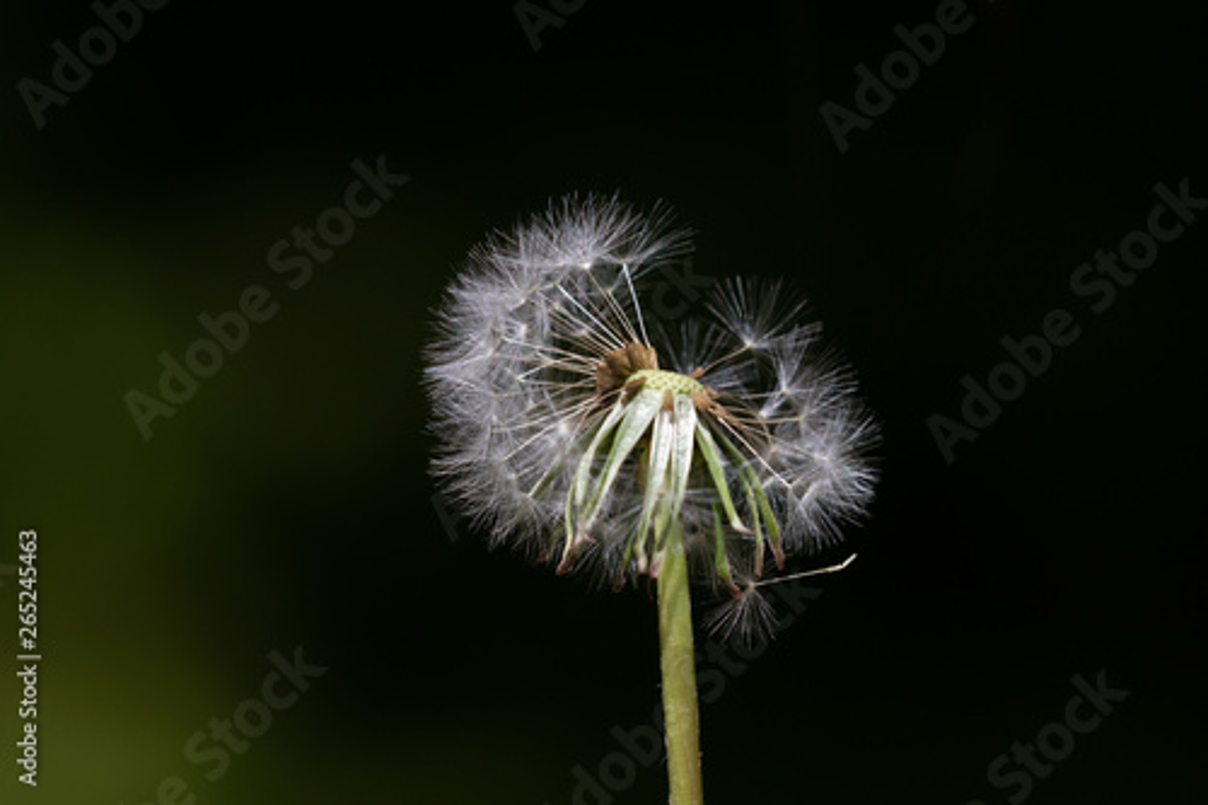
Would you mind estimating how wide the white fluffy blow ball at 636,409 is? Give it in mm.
roughly 46 mm
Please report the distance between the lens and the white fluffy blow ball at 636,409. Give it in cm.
The camera is 20 cm from the white fluffy blow ball at 636,409.
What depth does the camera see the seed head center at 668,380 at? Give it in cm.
The depth is 20 cm.
